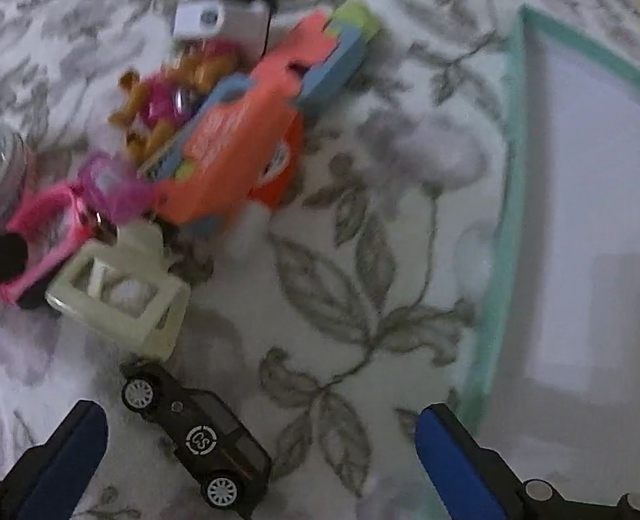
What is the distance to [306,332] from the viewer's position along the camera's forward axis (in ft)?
0.54

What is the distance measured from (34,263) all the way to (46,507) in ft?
0.49

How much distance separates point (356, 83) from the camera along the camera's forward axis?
0.21m

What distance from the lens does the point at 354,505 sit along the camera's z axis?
0.14 metres

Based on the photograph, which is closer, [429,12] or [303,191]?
[303,191]

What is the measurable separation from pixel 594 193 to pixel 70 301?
265 millimetres

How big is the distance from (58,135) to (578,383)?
1.015ft

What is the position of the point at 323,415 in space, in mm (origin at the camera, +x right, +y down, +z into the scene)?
(3, 62, 153)

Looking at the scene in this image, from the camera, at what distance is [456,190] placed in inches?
7.38

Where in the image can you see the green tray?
(516,222)

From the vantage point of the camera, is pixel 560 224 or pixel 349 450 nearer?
pixel 349 450

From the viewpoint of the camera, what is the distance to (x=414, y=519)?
0.457 feet

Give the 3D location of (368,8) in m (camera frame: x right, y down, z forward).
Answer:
(0.038, -0.167, 0.230)

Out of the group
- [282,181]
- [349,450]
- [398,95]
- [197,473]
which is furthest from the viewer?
[398,95]

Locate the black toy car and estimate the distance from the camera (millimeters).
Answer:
[196, 435], 122 millimeters

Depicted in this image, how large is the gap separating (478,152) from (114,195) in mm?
173

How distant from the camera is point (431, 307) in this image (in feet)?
0.56

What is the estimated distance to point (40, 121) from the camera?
19.9 centimetres

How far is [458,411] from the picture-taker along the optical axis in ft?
0.51
